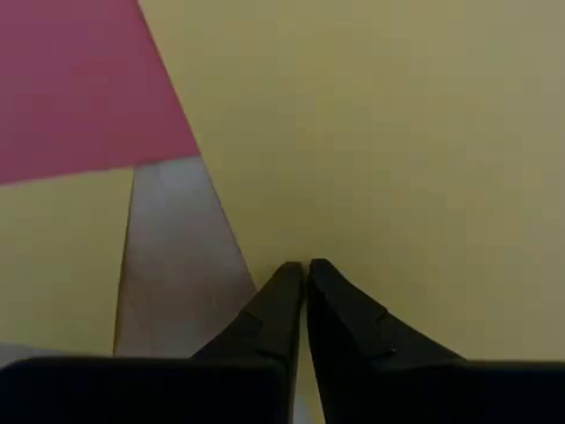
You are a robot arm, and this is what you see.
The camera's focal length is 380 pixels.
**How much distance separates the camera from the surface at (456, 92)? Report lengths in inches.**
About 3.9in.

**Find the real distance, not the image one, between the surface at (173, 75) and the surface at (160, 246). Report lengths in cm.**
About 4.2cm.

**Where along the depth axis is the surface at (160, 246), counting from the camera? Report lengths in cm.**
About 9.2cm.

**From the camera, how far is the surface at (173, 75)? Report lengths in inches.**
About 3.6in.

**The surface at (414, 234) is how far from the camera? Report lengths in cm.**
About 9.9cm.

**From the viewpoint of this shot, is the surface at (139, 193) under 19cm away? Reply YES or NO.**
YES.

